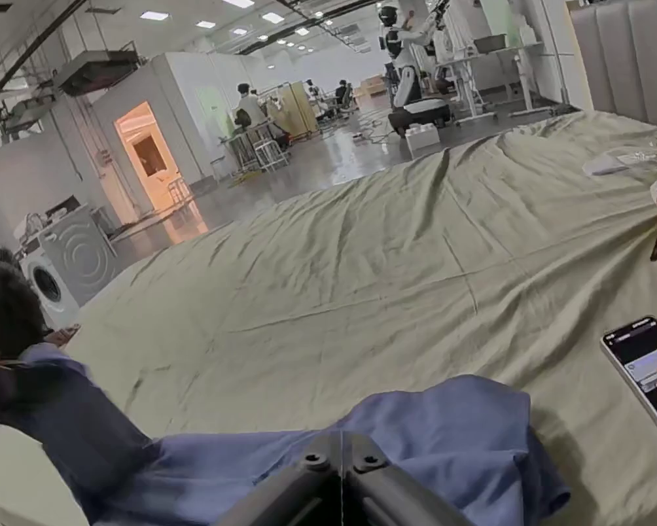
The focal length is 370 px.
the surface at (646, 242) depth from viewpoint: 0.38 metres
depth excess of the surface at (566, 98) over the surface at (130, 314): 1.95 metres
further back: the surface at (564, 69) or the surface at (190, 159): the surface at (190, 159)
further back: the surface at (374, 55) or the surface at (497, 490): the surface at (374, 55)
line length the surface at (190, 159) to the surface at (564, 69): 6.52 metres
